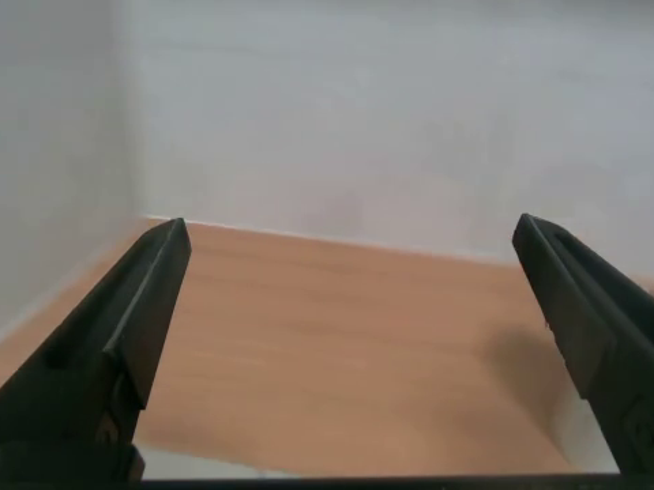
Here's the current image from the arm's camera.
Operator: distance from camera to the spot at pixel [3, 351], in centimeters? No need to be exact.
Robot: approx. 64 cm
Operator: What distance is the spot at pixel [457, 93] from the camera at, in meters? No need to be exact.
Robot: approx. 0.86 m
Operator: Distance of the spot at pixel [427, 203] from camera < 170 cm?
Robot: yes
